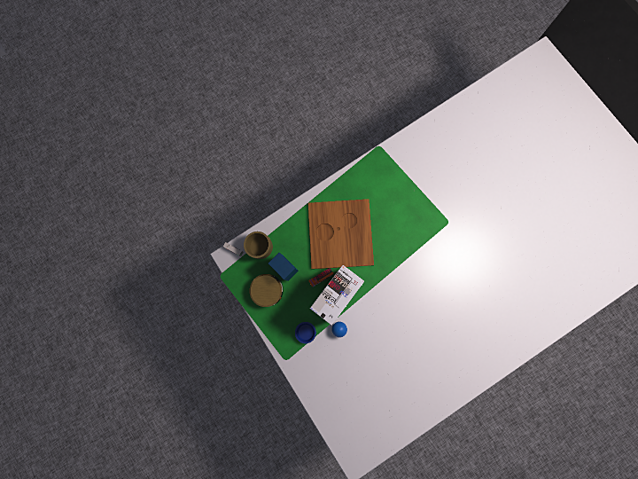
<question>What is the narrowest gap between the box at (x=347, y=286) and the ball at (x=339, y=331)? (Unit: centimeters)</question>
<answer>0.9</answer>
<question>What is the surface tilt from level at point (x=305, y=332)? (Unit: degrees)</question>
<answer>0</answer>
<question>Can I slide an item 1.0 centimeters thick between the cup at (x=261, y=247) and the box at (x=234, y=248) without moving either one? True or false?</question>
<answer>True.</answer>
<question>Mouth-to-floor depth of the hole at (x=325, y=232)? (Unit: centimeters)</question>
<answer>0.7</answer>
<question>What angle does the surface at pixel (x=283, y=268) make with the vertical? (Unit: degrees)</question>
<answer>90</answer>
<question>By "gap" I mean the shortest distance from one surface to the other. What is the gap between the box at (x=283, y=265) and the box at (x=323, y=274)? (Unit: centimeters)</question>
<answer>4.0</answer>
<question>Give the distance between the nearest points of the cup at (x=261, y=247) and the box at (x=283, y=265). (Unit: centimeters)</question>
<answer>2.8</answer>
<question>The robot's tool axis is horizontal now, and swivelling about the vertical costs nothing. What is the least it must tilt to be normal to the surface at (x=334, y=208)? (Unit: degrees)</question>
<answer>90</answer>
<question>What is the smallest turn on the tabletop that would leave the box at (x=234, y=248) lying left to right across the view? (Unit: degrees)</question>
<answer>28</answer>
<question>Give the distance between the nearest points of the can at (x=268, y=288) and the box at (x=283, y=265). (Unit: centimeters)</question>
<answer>1.4</answer>
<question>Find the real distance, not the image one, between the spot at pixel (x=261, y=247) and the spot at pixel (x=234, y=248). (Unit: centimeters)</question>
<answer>7.3</answer>
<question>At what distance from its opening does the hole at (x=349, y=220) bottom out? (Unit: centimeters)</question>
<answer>0.4</answer>
